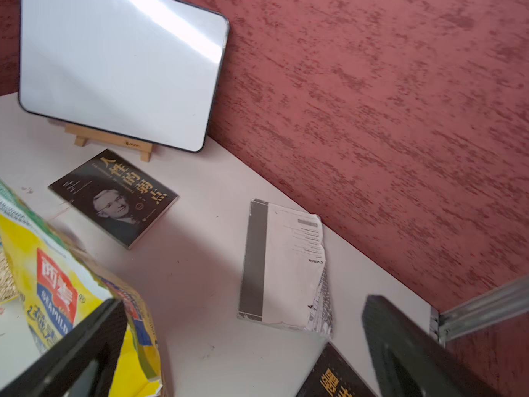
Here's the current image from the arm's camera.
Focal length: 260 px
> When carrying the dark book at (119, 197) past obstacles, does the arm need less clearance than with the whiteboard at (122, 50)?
Yes
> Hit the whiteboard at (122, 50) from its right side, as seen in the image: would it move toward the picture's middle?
No
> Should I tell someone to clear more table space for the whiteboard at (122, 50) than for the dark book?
Yes
